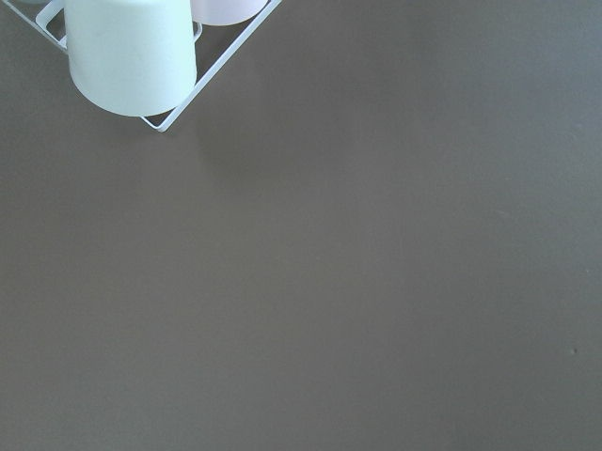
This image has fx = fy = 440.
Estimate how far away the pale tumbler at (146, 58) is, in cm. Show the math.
True span ~ 6.4 cm
Edge pixels: (69, 58), (195, 58)
Span in the image = 195 - 69 = 126 px
Distance = focal length * true span / span in the image = 440 * 6.4 / 126 = 22.3 cm
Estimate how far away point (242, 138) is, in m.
0.321
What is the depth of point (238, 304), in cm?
32.0
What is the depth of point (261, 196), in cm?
32.2
